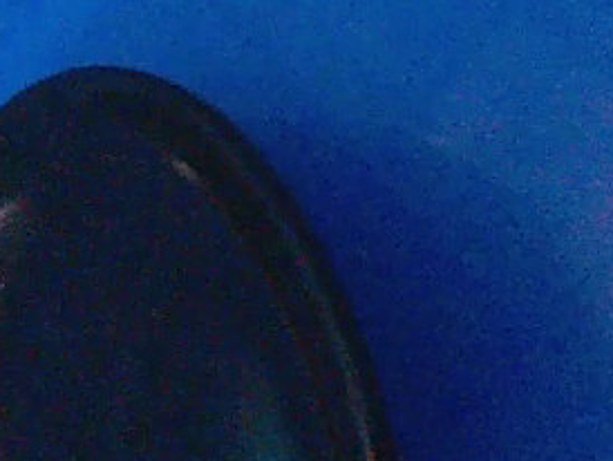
### I'd like the distance from the camera to the spot at (459, 345).
12.4 centimeters

### I'd like the distance from the camera to the spot at (341, 19).
13.9 centimeters

### I'd like the distance from the camera to the spot at (45, 325).
15.3 centimeters

### I'd like the distance from the camera to the spot at (166, 256).
13.1 centimeters

### I'd like the distance from the camera to the spot at (79, 153).
13.8 centimeters

